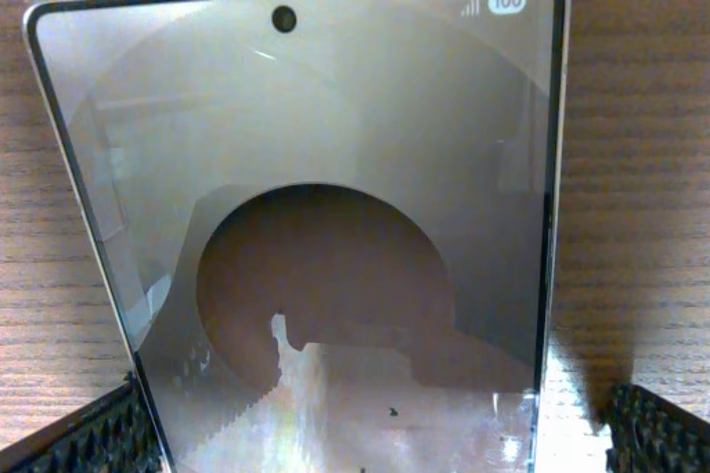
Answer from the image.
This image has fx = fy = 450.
Is the phone at pixel 309,143 at a distance of less than 0.027 metres from the tips of the gripper fingers? Answer: no
